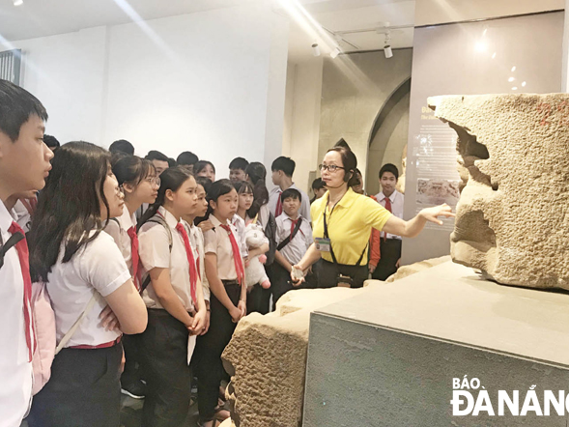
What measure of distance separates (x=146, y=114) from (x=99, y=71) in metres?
1.05

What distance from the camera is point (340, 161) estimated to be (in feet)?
9.67

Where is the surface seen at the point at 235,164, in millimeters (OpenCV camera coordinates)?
(-546, -540, 5249)

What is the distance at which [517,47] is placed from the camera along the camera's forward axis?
3.34 metres

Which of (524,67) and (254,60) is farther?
(254,60)

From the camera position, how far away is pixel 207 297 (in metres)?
2.95

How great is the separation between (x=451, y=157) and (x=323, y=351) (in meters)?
2.60

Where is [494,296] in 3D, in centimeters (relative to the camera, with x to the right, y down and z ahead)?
(76, 30, 172)

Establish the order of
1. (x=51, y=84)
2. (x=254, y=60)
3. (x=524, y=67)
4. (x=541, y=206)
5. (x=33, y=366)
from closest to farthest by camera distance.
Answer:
(x=33, y=366), (x=541, y=206), (x=524, y=67), (x=254, y=60), (x=51, y=84)

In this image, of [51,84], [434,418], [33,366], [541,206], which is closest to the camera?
[434,418]

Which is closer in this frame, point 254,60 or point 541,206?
point 541,206

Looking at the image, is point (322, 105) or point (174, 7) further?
point (322, 105)

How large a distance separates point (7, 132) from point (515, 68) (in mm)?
3276

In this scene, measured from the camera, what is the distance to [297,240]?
4449mm

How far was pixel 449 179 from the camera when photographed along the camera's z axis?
3.56 meters

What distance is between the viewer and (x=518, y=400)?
1.07 meters

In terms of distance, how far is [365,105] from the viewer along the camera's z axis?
8212 millimetres

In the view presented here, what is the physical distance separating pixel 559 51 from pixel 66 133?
21.2 ft

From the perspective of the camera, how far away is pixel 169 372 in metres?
2.35

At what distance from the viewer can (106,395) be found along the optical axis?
1747 mm

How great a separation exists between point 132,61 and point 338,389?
6286 millimetres

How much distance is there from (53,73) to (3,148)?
6996 mm

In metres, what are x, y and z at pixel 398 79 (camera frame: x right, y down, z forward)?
(1.90, -2.23, 7.91)
